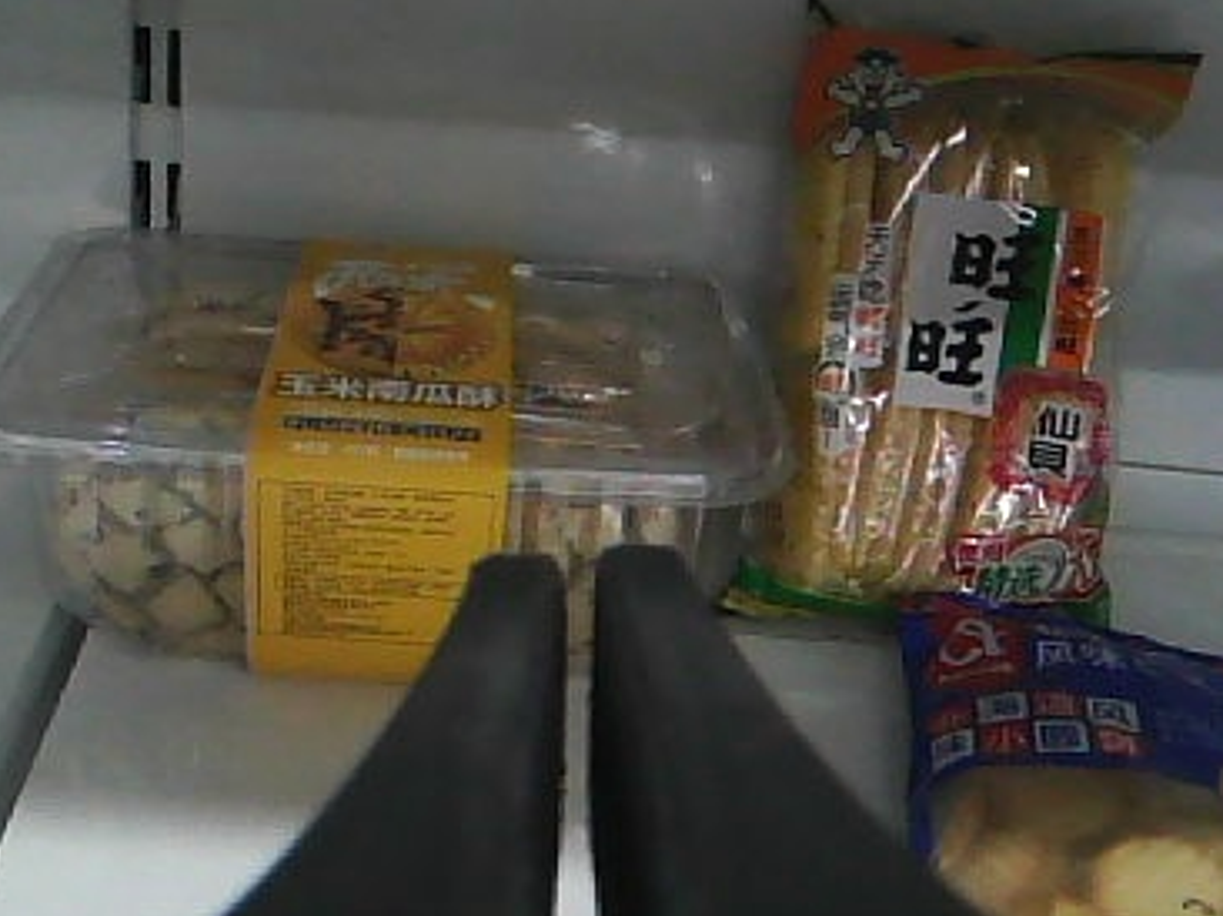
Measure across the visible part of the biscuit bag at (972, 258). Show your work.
Real size ≈ 18.0 cm
Edge pixels: (930, 589), (999, 48)
Size in pixels = √((999 - 930)² + (589 - 48)²) = 545 px
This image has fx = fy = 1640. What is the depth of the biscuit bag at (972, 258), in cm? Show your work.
Distance from the camera = focal length × real size / size in pixels = 1640 × 18.0 / 545 = 54.2 cm
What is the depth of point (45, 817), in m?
0.440
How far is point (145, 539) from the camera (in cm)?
48.7
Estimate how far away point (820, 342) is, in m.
0.542
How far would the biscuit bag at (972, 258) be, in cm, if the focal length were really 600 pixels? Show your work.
Distance from the camera = focal length × real size / size in pixels = 600 × 18.0 / 545 = 19.8 cm
